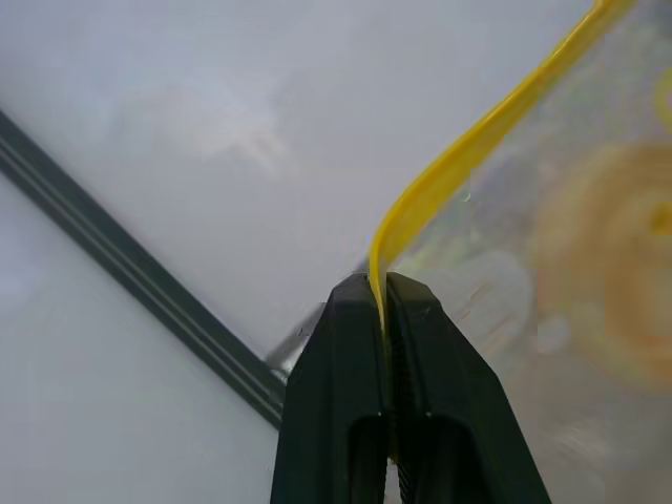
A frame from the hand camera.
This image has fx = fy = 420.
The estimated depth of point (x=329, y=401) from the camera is 2.5 in.
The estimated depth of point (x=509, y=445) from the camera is 2.4 in.
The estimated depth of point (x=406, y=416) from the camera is 2.6 in.
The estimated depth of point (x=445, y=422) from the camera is 2.4 in.
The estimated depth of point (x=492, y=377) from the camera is 2.6 in.
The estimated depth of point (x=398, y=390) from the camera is 2.8 in.
